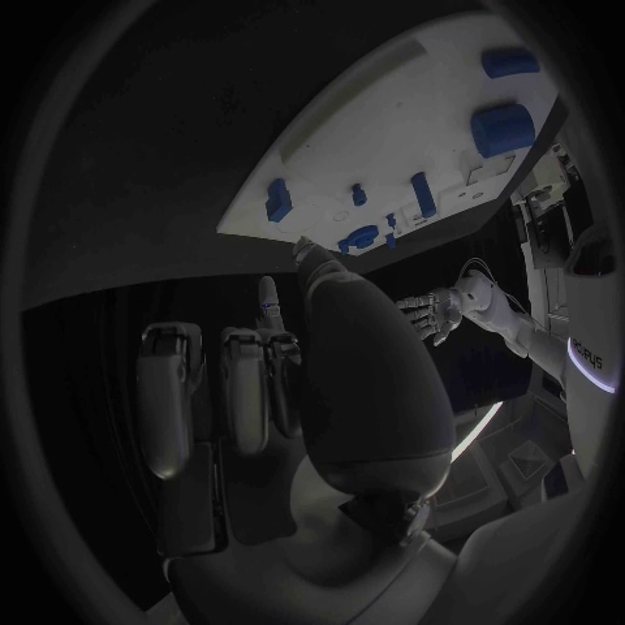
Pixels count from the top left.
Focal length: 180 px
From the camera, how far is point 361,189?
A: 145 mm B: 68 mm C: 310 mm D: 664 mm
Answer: A
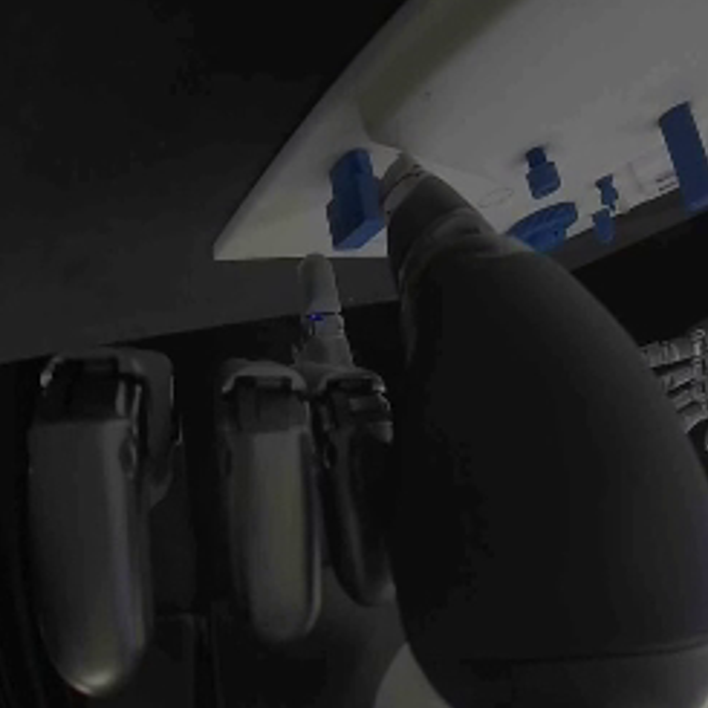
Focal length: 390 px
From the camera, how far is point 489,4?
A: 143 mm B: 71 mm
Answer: B
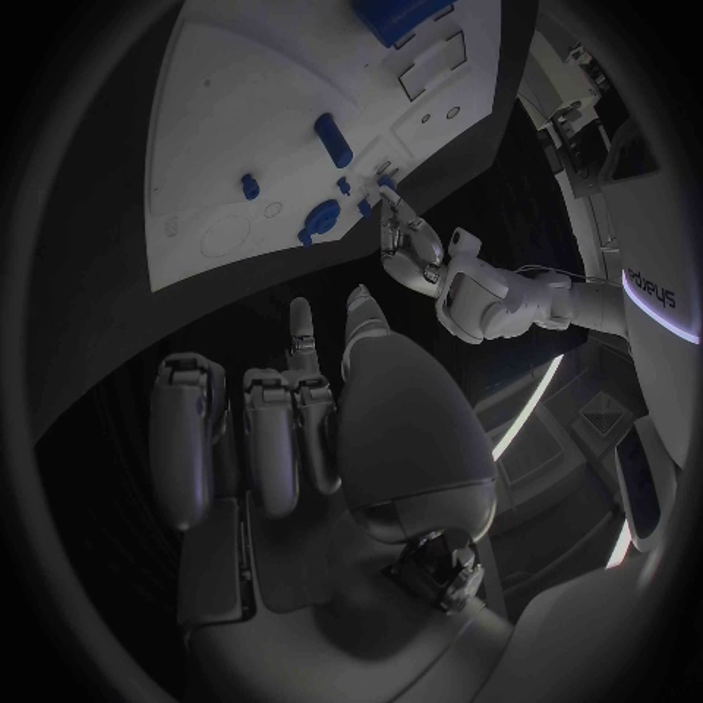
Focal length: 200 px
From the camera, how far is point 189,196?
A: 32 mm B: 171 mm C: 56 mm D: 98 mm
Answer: D
